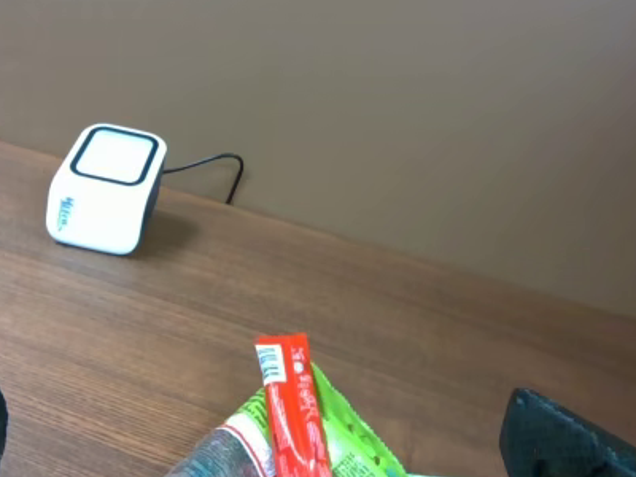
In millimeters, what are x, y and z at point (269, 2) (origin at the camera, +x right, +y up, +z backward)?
(-52, 250, -536)

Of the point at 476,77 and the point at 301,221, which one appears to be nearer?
the point at 476,77

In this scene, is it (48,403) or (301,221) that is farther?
(301,221)

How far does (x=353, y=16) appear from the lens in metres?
0.536

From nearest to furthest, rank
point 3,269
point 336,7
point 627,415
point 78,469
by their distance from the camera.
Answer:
point 78,469, point 3,269, point 627,415, point 336,7

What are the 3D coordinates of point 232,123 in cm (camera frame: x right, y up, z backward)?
(-10.1, 13.6, -59.9)

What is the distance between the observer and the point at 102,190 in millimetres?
448

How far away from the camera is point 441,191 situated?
24.12 inches

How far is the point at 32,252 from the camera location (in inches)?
17.22

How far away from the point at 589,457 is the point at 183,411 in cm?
29.5

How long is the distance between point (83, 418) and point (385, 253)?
0.412 metres

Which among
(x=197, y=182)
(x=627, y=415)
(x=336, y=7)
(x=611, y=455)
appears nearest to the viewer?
(x=611, y=455)

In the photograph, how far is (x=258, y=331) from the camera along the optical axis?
1.413 feet

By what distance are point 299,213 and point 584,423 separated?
0.566 m

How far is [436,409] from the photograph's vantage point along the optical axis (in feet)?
1.339

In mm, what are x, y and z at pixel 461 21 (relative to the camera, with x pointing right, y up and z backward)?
(143, 218, -531)

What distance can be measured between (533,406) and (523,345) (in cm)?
47.2

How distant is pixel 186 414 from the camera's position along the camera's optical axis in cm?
33.0

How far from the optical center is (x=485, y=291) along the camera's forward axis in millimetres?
615

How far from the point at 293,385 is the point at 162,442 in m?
0.087

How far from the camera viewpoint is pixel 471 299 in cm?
59.0

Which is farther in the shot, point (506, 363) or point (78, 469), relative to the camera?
point (506, 363)

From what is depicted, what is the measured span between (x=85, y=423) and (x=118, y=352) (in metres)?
0.068
